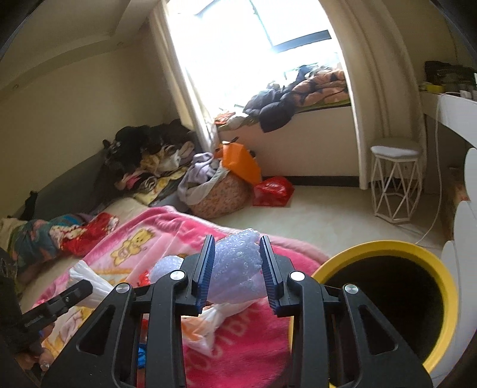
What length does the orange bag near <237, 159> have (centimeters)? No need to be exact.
Looks like 42 centimeters.
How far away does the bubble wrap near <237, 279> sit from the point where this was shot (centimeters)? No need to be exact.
About 11 centimeters from the camera.
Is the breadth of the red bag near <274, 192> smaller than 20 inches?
Yes
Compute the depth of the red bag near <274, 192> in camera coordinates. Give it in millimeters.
It's roughly 1478 millimeters from the lens.
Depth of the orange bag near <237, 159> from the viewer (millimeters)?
Maybe 1520 millimeters.
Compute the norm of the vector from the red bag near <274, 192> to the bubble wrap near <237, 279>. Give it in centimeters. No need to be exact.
About 140 centimeters, straight-line.
